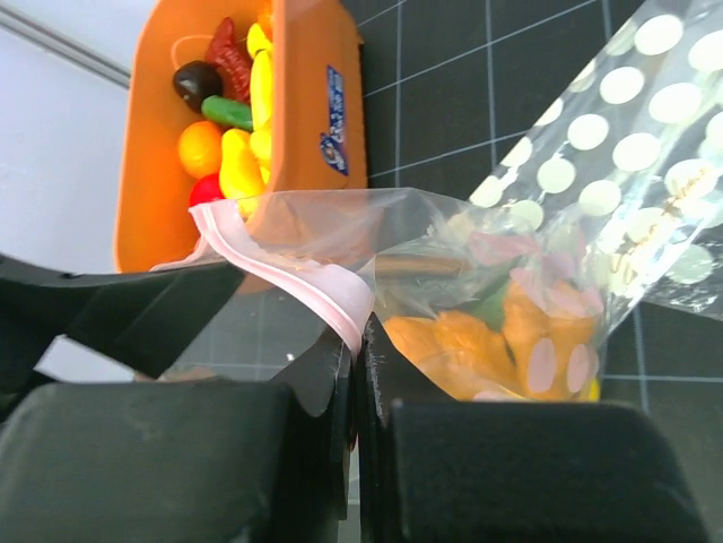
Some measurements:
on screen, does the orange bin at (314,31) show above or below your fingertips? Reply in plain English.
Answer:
In the image, the orange bin at (314,31) is above the fingertips.
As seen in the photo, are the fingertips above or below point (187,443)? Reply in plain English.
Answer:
In the photo, the fingertips are above point (187,443).
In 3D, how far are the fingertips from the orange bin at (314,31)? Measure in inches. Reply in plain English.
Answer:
Straight-line range from the fingertips to the orange bin: 15.2 inches.
